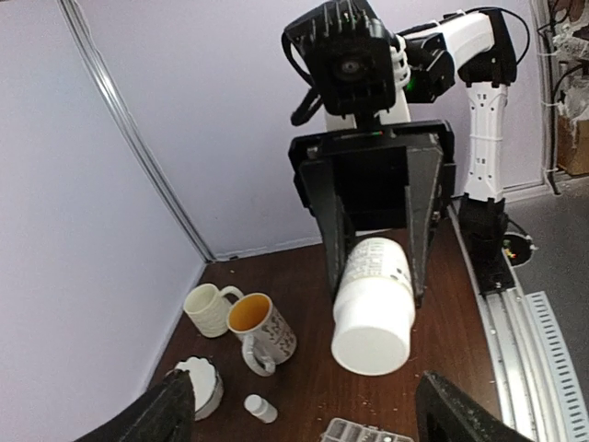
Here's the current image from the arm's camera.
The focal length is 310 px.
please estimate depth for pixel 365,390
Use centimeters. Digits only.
44.1

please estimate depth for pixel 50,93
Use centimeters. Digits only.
51.4

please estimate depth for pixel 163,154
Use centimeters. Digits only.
78.9

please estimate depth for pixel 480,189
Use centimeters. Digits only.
45.2

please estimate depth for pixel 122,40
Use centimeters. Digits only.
60.0

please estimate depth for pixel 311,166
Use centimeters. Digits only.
16.7

